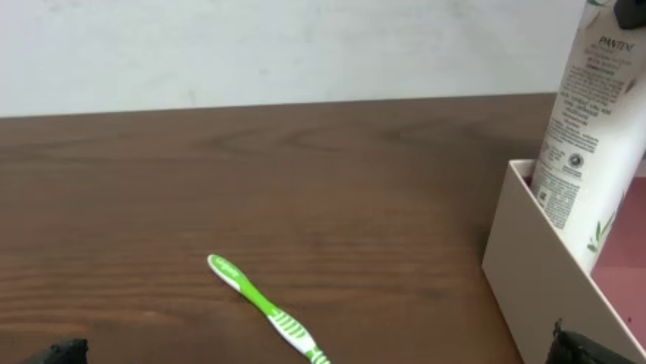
Question: How far is the spot at pixel <217, 11> located from the spot at pixel <193, 266>? (in centimeters)
Answer: 31.5

Question: Where along the depth axis is the spot at pixel <124, 239>, counting from the camera? (in centimeters)
Answer: 37.8

Question: Estimate how far from the lens the spot at pixel <217, 11> is. (in centimeters)
Answer: 53.7

Question: Report the depth value at the spot at pixel <187, 332>. (in centimeters)
Answer: 30.1

